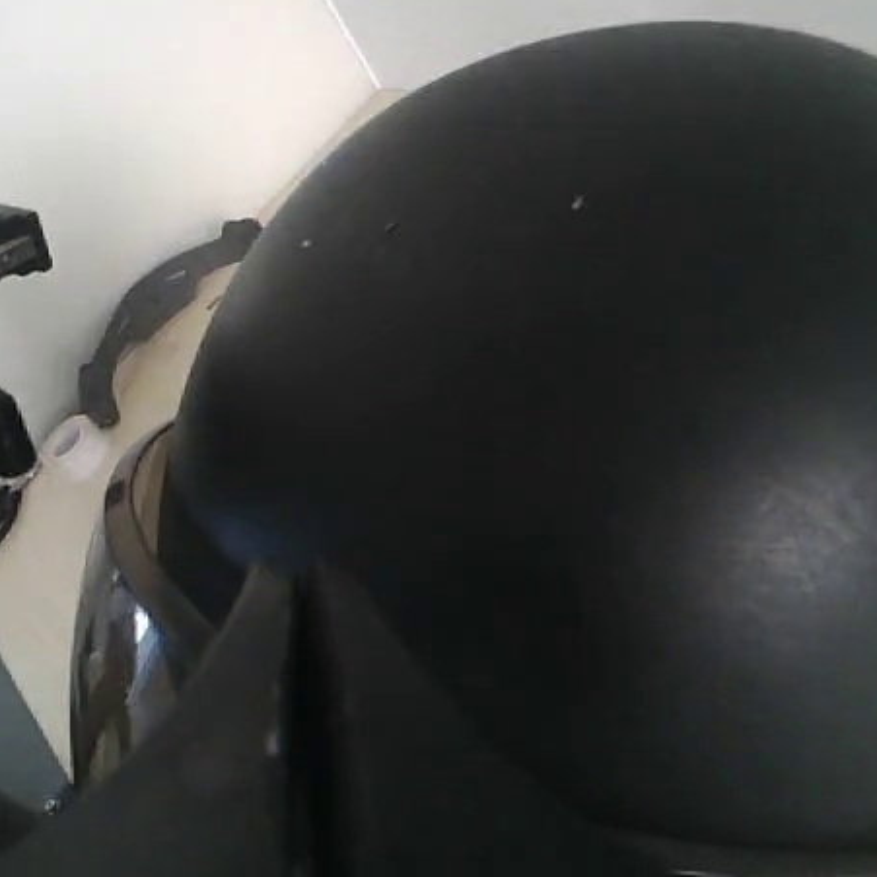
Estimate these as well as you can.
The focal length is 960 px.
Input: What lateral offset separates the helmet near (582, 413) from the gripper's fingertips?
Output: That's 0.047 metres right.
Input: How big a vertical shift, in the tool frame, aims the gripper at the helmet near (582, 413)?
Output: Estimate: 0.011 metres up.
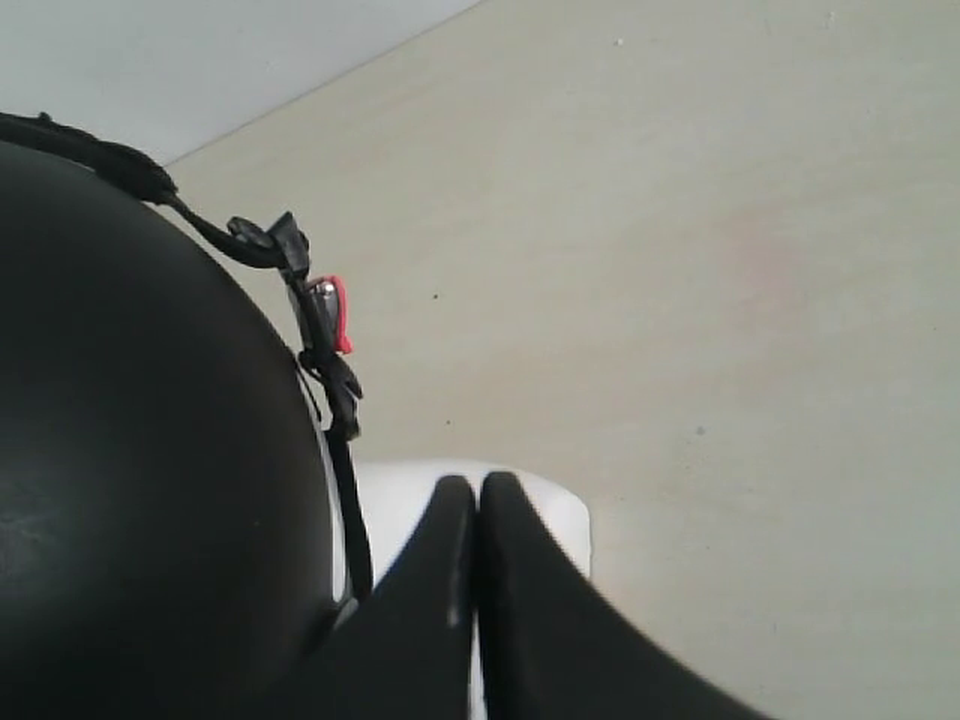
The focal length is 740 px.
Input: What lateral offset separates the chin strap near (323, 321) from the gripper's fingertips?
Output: That's 0.046 metres left.
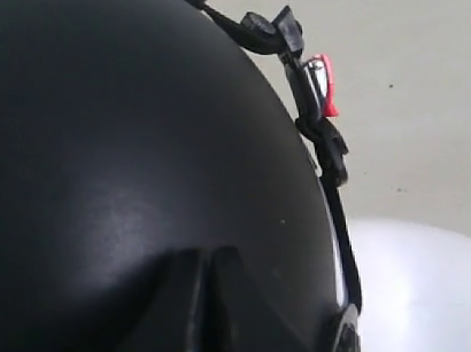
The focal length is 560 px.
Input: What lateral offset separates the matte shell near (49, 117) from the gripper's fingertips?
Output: That's 0.029 metres left.
